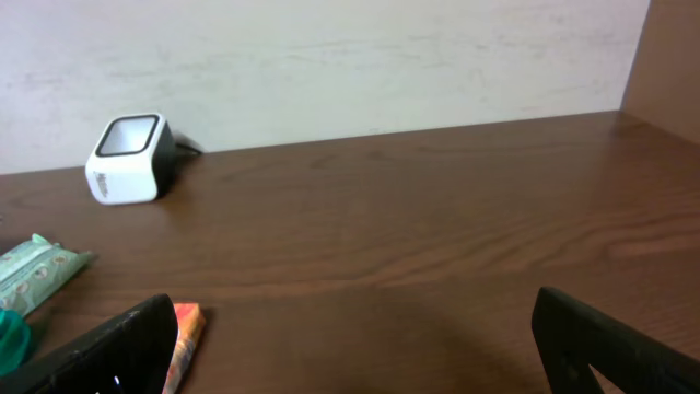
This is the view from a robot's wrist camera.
What's the depth to the spot at pixel 424,305?
A. 297 mm
B. 176 mm
Answer: A
What's the depth to the spot at pixel 177,47?
A. 1811 mm
B. 522 mm
C. 790 mm
D. 1196 mm
Answer: B
What's the depth to the spot at pixel 482,207?
A. 410 mm
B. 627 mm
C. 268 mm
D. 175 mm
Answer: A
